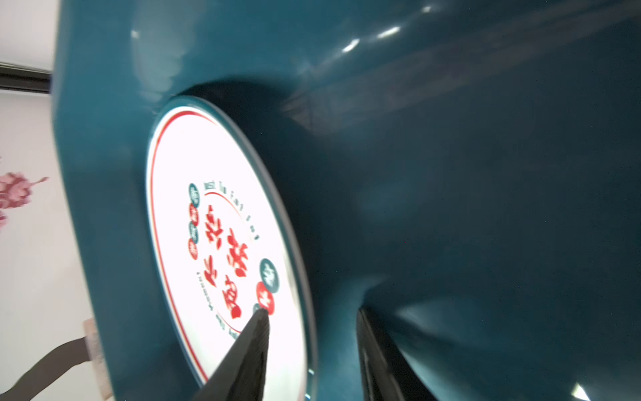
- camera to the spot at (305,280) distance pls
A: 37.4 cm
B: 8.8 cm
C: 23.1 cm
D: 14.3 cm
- B
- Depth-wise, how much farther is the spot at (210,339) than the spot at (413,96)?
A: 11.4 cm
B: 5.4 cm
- A
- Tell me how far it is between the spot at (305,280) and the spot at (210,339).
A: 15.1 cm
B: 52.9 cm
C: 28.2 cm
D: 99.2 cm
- A
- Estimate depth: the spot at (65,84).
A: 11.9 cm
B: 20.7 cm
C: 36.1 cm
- A
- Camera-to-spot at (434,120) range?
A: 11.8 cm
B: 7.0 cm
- B
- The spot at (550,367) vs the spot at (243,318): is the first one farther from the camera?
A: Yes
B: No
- B
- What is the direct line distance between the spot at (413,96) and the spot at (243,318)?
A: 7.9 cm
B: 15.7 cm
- B
